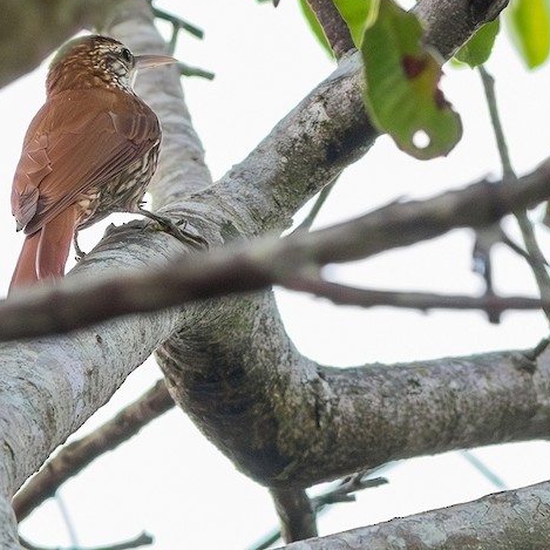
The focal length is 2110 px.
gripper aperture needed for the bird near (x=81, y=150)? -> 0.082 m.
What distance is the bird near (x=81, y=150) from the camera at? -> 1.306 m.
